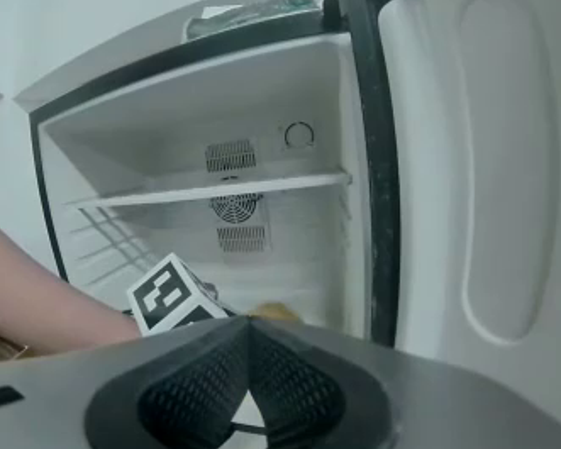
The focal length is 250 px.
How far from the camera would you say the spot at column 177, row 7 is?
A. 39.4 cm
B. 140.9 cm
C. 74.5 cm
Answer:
A
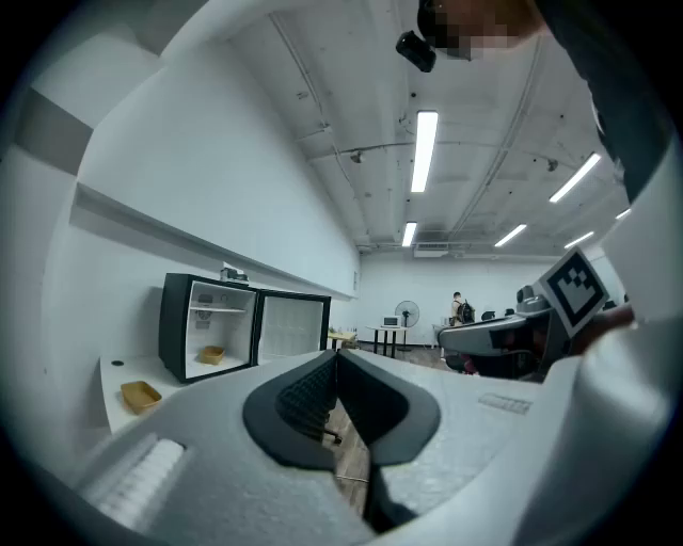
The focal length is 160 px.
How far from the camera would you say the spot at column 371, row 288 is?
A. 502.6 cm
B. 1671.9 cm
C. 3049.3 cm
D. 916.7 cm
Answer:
A
